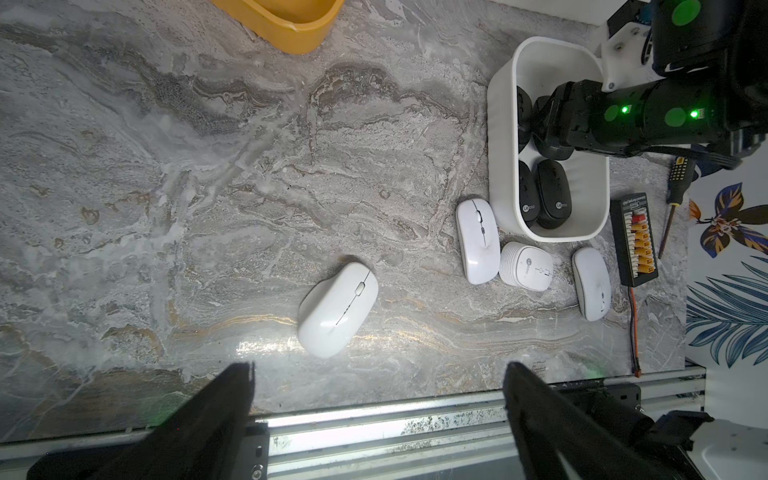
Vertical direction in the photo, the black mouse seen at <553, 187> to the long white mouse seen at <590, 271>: down.
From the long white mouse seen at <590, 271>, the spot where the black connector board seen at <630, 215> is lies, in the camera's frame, 9.4 cm right, 8.3 cm up and 3.2 cm forward.
